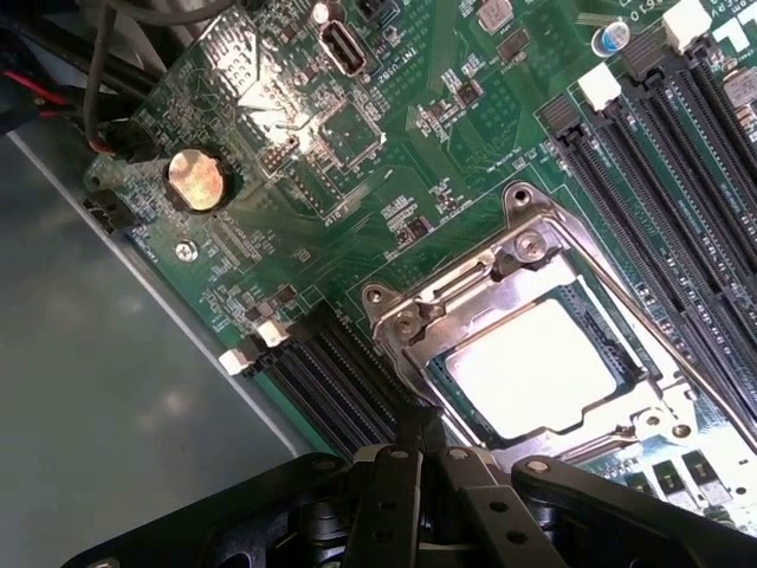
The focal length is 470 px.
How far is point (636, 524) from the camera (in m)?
0.08
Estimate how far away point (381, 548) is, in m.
0.07
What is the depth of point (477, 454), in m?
0.11
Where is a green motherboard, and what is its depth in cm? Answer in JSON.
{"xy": [356, 155], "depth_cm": 14.1}
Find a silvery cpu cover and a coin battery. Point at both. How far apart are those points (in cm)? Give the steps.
Silvery cpu cover: pixel (473, 290), depth ≈ 14.2 cm
Coin battery: pixel (195, 180), depth ≈ 15.0 cm
Gap across the image ≈ 9.5 cm
Depth gap = 15.0 − 14.2 = 0.8 cm
Total distance = √(gap across the image² + depth gap²) = √(9.5² + 0.8²) = 9.5 cm
